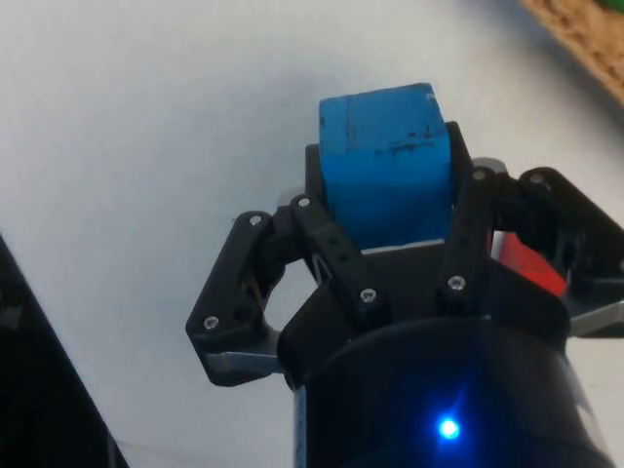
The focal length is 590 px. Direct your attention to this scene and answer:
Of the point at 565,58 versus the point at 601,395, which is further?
the point at 601,395

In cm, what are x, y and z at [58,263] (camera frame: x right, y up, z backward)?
(-20.0, -1.5, -47.0)

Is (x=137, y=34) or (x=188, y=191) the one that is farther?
(x=188, y=191)

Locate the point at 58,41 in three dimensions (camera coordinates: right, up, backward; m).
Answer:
(-0.156, 0.124, -0.366)

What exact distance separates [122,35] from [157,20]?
0.081 feet

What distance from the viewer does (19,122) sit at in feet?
1.310

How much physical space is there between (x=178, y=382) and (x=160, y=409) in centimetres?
4.4

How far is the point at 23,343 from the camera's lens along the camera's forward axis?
156.9 centimetres

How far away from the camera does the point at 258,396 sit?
55.0cm

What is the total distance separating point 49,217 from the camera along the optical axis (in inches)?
17.49

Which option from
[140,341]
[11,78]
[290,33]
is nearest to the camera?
[290,33]

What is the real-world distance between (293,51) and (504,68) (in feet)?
0.418

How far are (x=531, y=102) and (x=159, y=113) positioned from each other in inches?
9.35

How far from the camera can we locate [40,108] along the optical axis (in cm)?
39.3

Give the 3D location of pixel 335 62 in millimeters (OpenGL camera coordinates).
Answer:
(13, 111, -363)

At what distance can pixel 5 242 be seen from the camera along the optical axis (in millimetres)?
462

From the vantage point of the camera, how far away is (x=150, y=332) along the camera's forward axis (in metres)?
0.509

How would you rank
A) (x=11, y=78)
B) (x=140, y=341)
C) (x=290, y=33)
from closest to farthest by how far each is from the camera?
(x=290, y=33)
(x=11, y=78)
(x=140, y=341)

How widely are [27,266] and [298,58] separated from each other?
27.6 centimetres

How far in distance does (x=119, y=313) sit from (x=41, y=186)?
12.5 cm

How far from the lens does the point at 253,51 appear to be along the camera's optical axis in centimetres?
36.2

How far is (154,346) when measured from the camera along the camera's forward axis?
0.519m

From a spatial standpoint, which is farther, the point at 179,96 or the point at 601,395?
the point at 601,395
